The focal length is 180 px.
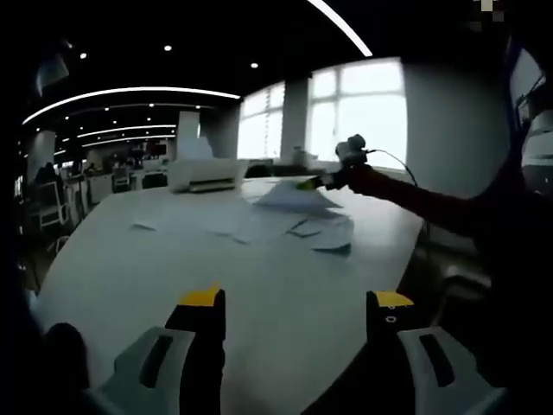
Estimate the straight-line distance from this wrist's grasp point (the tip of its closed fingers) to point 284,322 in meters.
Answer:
0.064

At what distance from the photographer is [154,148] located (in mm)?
4412

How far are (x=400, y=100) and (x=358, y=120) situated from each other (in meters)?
0.744

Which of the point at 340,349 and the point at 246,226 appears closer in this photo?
the point at 340,349

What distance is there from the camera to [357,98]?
2.300 meters

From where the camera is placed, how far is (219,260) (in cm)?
24.7

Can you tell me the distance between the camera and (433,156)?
1719 millimetres

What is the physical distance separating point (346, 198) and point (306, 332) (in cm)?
69.8

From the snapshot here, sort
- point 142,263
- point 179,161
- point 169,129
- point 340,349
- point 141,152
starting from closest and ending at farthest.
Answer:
point 340,349 → point 142,263 → point 179,161 → point 141,152 → point 169,129

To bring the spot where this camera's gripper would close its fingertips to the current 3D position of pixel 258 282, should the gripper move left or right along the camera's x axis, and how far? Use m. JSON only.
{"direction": "left", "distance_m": 0.038}

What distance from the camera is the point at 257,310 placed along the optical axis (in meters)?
0.162

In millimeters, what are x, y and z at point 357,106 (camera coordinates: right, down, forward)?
(991, -1537, 2338)

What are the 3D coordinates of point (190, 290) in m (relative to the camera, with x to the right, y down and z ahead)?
(-0.118, 0.096, 0.174)

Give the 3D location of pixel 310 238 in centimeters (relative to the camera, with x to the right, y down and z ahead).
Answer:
(3.7, 5.9, 35.4)

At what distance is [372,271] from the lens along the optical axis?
9.34 inches

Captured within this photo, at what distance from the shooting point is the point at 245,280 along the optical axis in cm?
21.0

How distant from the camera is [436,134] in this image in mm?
1616

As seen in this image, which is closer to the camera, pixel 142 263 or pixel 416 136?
pixel 142 263

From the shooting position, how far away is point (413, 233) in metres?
0.388

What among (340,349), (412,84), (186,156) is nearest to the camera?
(340,349)

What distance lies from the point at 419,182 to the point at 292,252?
236.3 centimetres

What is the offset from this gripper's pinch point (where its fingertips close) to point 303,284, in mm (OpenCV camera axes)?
(17, 43, 86)

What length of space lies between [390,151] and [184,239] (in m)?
2.543

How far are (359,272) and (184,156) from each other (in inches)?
43.73

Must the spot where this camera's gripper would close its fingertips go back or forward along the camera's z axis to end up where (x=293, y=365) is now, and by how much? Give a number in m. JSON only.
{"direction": "back", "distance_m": 0.022}

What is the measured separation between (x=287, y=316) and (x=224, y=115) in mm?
6096

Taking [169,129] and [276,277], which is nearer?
[276,277]
